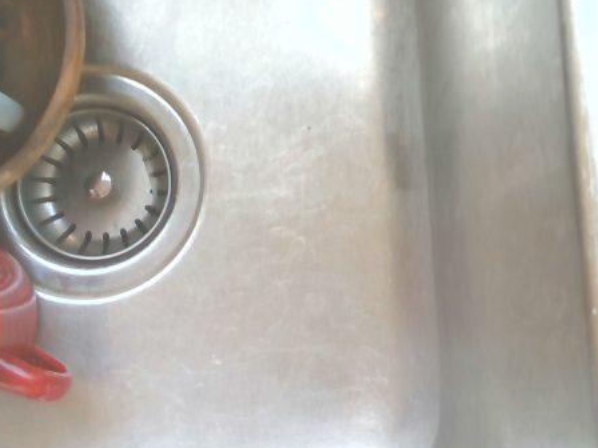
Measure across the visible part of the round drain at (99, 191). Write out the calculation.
Actual span ≈ 7.4 cm
Edge pixels: (55, 250), (148, 127)
Span in the image = √((148 − 55)² + (250 − 127)²) = 154 px
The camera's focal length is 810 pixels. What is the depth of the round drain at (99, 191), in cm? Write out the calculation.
Depth = focal length × actual span / span in the image = 810 × 7.4 / 154 = 38.9 cm
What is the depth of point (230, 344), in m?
0.39
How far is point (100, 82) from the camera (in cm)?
40.0
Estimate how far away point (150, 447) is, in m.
0.39
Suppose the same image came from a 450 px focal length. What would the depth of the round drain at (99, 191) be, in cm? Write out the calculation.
Depth = focal length × actual span / span in the image = 450 × 7.4 / 154 = 21.6 cm
